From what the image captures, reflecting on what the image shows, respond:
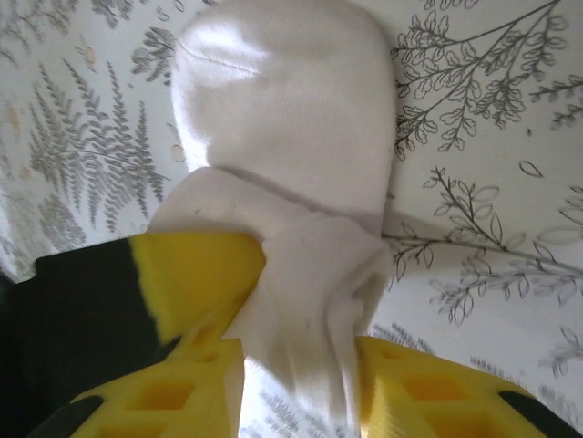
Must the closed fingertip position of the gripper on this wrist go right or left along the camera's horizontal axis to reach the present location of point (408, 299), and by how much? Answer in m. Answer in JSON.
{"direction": "right", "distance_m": 0.036}

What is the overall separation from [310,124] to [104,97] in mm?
127

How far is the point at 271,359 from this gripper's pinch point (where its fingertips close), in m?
0.007

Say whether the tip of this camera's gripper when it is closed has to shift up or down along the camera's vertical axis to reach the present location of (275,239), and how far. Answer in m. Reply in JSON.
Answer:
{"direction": "up", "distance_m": 0.029}

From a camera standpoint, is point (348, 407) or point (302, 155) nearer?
point (348, 407)

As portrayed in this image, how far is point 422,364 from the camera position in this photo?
7.4 centimetres

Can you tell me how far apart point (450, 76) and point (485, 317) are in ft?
0.22

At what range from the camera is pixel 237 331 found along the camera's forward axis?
0.10 metres

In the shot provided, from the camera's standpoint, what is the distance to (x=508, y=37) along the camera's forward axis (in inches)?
3.15

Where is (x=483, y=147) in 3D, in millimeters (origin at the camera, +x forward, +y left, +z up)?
(90, -48, 18)

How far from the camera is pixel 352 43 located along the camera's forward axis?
0.10 metres

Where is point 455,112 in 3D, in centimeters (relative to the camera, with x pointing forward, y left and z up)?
(9.1, -4.2, 2.7)

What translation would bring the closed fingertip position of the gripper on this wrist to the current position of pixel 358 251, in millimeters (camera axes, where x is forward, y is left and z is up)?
(6, -17, 27)

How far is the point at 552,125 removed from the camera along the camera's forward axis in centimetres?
8.0

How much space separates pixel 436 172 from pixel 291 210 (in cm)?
4.4

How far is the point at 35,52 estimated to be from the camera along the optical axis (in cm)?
20.5

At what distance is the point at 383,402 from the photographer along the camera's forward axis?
0.07 m

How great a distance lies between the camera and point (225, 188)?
11.9 cm

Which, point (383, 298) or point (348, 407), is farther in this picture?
point (383, 298)

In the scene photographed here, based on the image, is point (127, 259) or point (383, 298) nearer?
point (127, 259)

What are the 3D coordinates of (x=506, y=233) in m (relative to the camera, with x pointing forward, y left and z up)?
(0.093, -0.056, -0.004)

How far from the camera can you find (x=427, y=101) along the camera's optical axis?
9.4 cm

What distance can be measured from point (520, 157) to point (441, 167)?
0.061 ft

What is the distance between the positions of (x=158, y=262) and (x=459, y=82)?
0.303 feet

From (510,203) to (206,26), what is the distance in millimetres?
107
